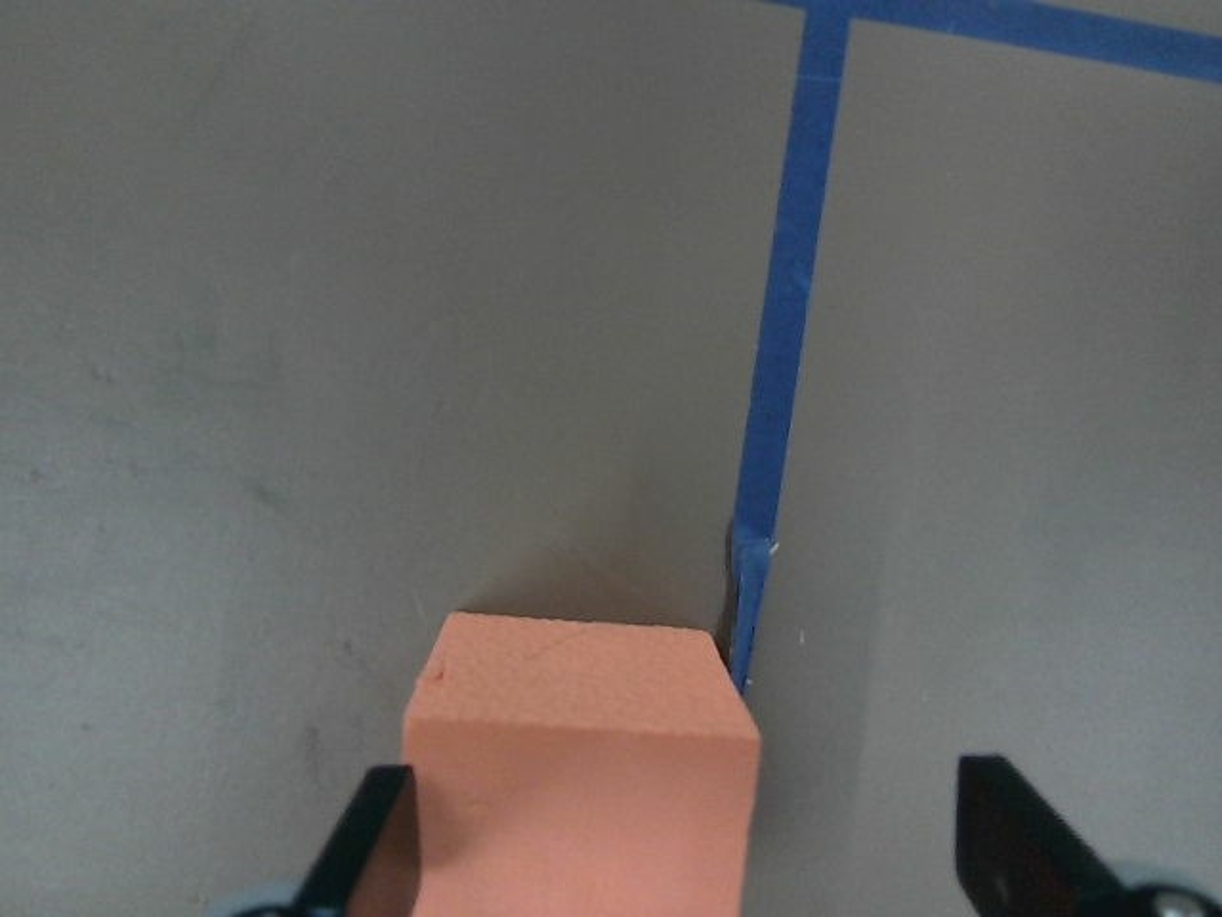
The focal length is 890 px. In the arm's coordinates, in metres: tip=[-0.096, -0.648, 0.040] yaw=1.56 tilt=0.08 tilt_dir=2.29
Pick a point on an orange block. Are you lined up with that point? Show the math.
Orange block: at (585, 763)
Where the gripper would land: (680, 781)
Offset right in the image ≈ -0.017 m
Offset up in the image ≈ 0.011 m
Image right, in the arm's axes = (cos(yaw), sin(yaw)) = (cos(1.56), sin(1.56)) = (0.011, 1.000)
Image up, in the arm's axes = (-sin(yaw), cos(yaw)) = (-1.000, 0.011)
Move = offset right × image right + offset up × image up = -0.017 × (0.011, 1.000) + 0.011 × (-1.000, 0.011) = (-0.011, -0.017) m
New position = tip + move = (-0.096, -0.648) + (-0.011, -0.017) = (-0.107, -0.665) m
Length of the move = √((-0.011)² + (-0.017)²) = 0.02025 m
Lined up (within 0.02 m)? 0.02025 ≥ 0.02, so no
